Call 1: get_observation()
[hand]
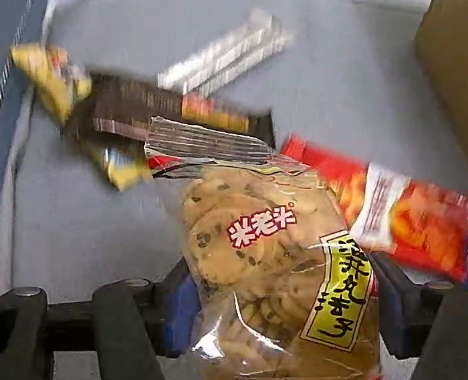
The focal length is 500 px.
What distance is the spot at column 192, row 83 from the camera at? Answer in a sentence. Seen from the camera, the spot at column 192, row 83 lies at a depth of 30.7 centimetres.
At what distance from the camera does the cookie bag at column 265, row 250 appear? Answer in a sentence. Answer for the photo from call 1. From the lens, the cookie bag at column 265, row 250 is about 12.8 centimetres away.
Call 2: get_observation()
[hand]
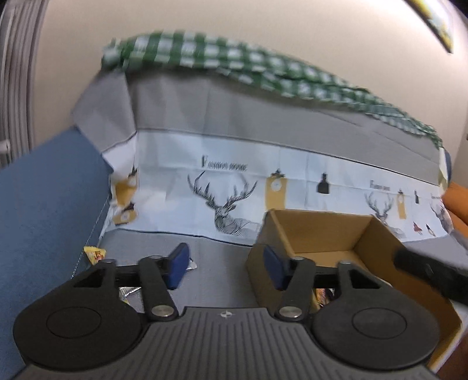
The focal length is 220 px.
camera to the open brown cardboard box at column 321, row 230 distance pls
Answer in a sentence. From the viewpoint of this photo, the open brown cardboard box at column 321, row 230 is 39.7 centimetres away.
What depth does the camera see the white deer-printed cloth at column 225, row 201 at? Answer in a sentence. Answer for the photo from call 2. The white deer-printed cloth at column 225, row 201 appears at a camera distance of 56.3 centimetres.
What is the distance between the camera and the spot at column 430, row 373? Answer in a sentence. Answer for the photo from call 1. The spot at column 430, row 373 sits 6.8 centimetres from the camera.
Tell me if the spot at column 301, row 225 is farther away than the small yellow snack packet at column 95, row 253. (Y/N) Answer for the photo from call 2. Y
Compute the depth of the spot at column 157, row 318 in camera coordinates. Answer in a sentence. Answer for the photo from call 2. The range from the camera to the spot at column 157, row 318 is 5.7 centimetres.
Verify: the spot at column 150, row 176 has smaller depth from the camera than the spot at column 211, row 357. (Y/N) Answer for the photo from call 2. N
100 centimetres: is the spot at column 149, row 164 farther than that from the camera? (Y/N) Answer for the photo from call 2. N
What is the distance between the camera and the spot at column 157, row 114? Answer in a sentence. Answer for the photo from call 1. The spot at column 157, row 114 appears at a camera distance of 25.2 centimetres.
